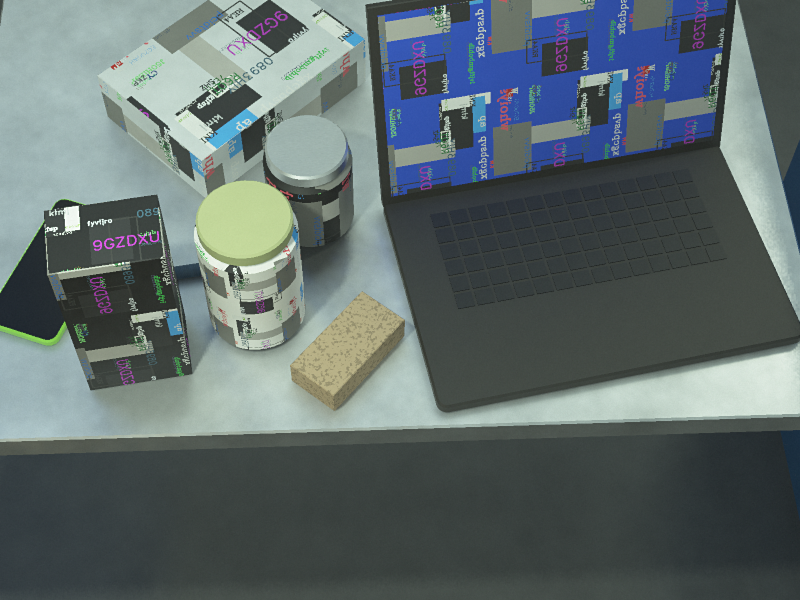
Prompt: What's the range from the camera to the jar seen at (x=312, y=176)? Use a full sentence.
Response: The camera sees the jar seen at (x=312, y=176) at a depth of 122 centimeters.

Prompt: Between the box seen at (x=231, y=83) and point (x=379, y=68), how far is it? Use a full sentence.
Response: In the real scene, point (x=379, y=68) and the box seen at (x=231, y=83) are separated by 19 centimeters, point to point.

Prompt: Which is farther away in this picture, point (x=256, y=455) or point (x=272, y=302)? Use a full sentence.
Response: In terms of distance to the camera, between point (x=256, y=455) and point (x=272, y=302) the larger belongs to point (x=256, y=455).

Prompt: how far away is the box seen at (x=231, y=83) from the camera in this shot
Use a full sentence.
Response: The depth at the box seen at (x=231, y=83) is 134 centimeters.

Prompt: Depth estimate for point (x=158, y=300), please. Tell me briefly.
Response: The camera sees point (x=158, y=300) at a depth of 112 centimeters.

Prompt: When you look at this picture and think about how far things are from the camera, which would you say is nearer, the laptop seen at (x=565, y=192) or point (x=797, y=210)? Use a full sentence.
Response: Measured from the camera, the closer of the laptop seen at (x=565, y=192) and point (x=797, y=210) is the laptop seen at (x=565, y=192).

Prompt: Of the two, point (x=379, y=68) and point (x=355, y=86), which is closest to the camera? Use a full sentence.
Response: For point (x=379, y=68) versus point (x=355, y=86), closer to the camera is point (x=379, y=68).

